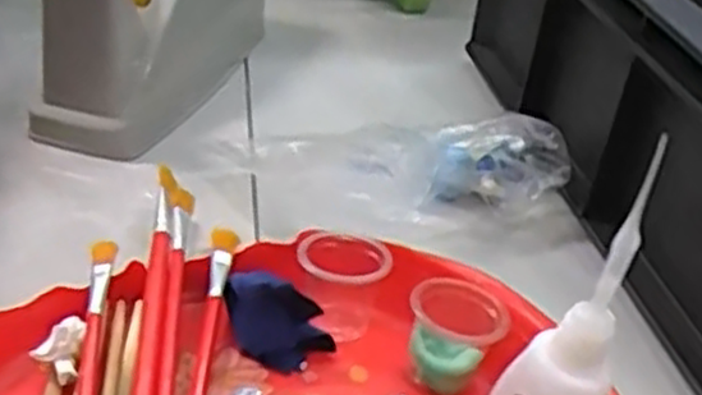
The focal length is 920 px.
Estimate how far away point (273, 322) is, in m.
0.357
